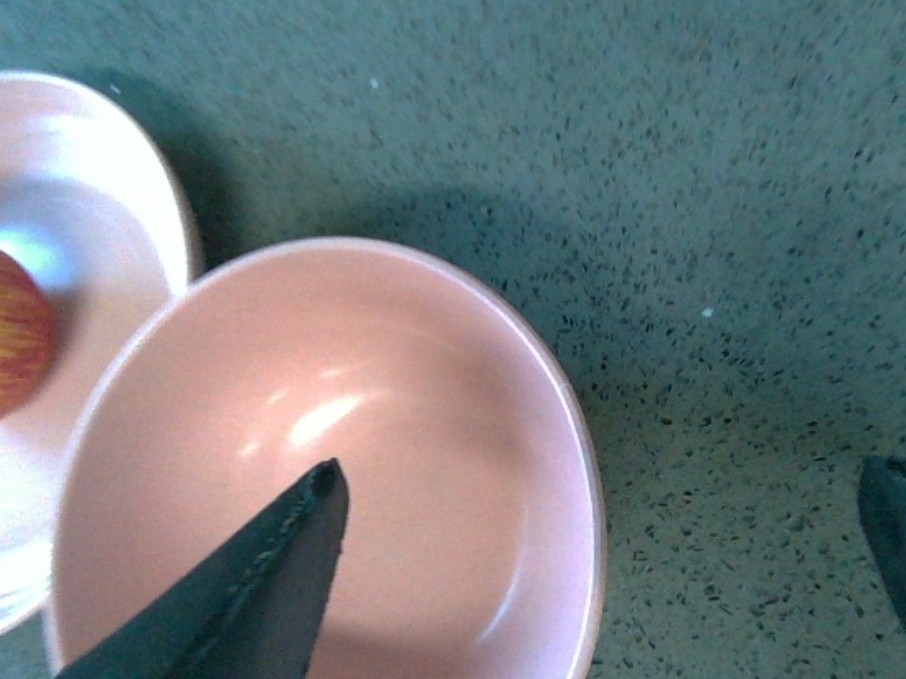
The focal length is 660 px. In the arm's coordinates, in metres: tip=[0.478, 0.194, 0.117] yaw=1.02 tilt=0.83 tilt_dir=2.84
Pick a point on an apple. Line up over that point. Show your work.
Apple: pixel (22, 352)
Going straight down, the gripper lands at: (609, 482)
Gap right in the picture ≈ -0.188 m
Gap up in the picture ≈ 0.039 m
Picture right, in the arm's axes = (cos(yaw), sin(yaw)) = (cos(1.02), sin(1.02)) = (0.523, 0.852)
Picture up, in the arm's axes = (-sin(yaw), cos(yaw)) = (-0.852, 0.523)
Move = gap right × picture right + gap up × picture up = -0.188 × (0.523, 0.852) + 0.039 × (-0.852, 0.523) = (-0.132, -0.140) m
Target = tip + move = (0.478, 0.194) + (-0.132, -0.140) = (0.346, 0.054) m
Length of the move = √((-0.132)² + (-0.140)²) = 0.192 m
Lined up before the move (within 0.02 m)? 0.192 ≥ 0.02, so no
